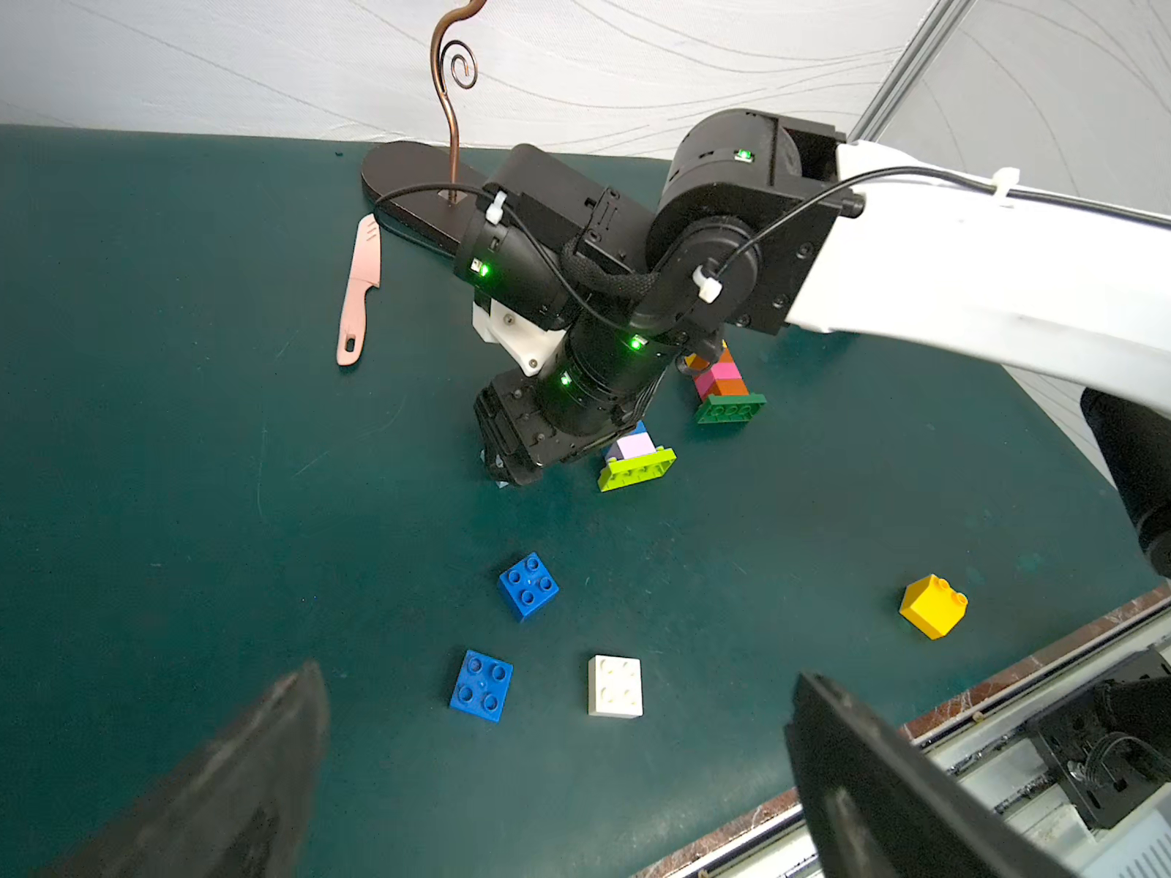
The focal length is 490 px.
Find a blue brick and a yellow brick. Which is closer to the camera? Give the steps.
Blue brick: at (486, 674), depth ≈ 31.4 cm
Yellow brick: at (934, 608), depth ≈ 40.4 cm
Comparison: 31.4 < 40.4
Answer: blue brick
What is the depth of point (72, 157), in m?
0.48
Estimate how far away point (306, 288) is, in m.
0.46
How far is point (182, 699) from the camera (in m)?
0.28
